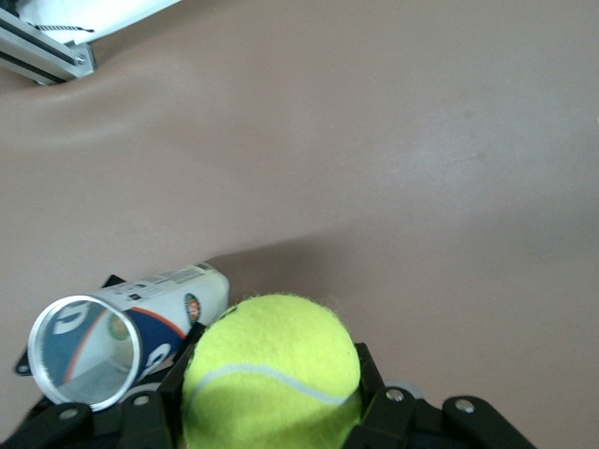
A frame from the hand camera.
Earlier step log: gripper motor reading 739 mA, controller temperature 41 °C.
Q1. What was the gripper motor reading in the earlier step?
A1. The gripper motor reading was 739 mA.

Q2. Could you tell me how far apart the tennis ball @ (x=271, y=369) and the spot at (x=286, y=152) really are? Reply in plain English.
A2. The tennis ball @ (x=271, y=369) and the spot at (x=286, y=152) are 0.321 m apart.

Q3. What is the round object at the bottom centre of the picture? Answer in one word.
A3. Ball

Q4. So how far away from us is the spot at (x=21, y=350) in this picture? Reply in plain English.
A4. In this image, the depth of the spot at (x=21, y=350) is roughly 0.471 m.

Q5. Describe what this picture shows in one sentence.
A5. A yellow-green tennis ball sits between black gripper parts, with a white and blue cylindrical container lying on its side next to it on a plain brownish surface.

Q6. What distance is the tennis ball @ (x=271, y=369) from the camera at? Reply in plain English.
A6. The tennis ball @ (x=271, y=369) is at a depth of 0.124 m.

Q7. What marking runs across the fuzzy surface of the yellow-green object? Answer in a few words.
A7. A curved white line

